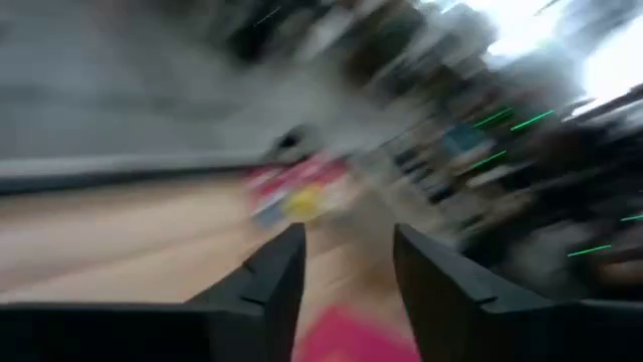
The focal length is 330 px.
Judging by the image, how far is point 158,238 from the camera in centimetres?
35.0

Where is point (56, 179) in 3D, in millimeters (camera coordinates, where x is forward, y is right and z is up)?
(326, -270, 4)

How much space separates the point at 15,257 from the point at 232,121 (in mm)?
1907

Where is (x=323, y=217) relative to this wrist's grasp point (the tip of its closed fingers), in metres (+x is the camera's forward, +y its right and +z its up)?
(0.430, -0.011, -0.037)

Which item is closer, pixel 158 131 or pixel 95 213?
pixel 95 213

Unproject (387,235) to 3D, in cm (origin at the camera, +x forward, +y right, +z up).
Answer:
(58.9, 11.5, -9.4)

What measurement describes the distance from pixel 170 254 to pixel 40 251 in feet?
0.350

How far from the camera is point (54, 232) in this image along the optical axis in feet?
0.972

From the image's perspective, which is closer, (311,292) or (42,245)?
(42,245)

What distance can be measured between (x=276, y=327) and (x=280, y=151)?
0.528 meters

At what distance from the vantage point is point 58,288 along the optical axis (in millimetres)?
270

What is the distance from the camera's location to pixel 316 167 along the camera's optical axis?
2.050ft

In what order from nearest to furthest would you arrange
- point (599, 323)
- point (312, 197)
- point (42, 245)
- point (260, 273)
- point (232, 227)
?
point (599, 323), point (260, 273), point (42, 245), point (232, 227), point (312, 197)

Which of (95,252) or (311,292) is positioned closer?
(95,252)

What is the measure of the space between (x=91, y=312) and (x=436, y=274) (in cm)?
6.6

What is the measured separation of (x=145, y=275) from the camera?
0.317 m

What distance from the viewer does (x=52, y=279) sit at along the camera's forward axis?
27.2 centimetres

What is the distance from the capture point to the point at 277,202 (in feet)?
1.636

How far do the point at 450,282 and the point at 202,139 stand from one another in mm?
1899

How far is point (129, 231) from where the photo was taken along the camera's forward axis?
33.7 centimetres

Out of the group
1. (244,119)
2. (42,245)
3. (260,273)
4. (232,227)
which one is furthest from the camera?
(244,119)

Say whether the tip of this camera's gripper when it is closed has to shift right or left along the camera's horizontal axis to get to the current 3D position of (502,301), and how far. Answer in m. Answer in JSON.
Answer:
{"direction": "right", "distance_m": 0.023}

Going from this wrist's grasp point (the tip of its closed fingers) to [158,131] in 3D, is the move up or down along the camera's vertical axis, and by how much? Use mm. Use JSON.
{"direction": "up", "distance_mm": 289}

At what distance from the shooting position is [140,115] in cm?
166.7

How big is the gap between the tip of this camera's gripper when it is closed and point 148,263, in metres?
0.293

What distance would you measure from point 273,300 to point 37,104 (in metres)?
1.815

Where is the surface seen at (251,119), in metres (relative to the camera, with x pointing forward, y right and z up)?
(2.242, -0.495, 0.445)
